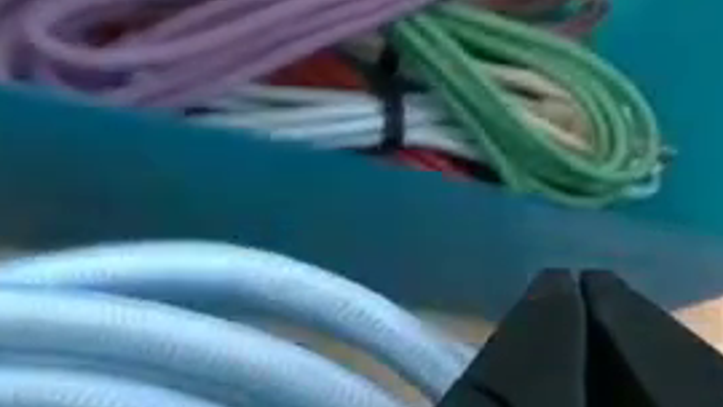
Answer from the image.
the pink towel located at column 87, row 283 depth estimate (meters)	Not visible.
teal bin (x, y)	column 298, row 234
